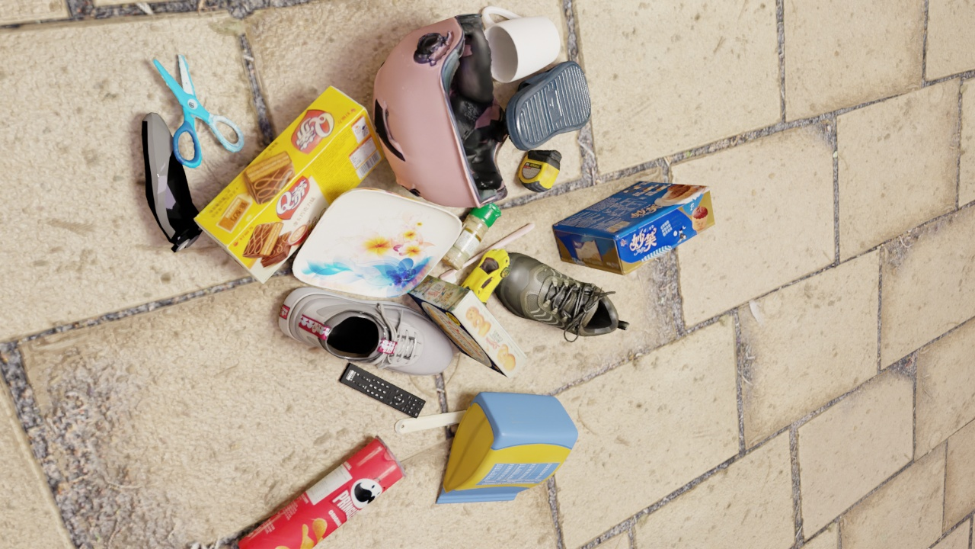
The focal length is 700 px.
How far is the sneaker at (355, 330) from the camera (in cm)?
93.9
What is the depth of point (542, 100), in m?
0.975
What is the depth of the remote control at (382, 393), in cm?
101.6
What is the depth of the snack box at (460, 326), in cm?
99.0
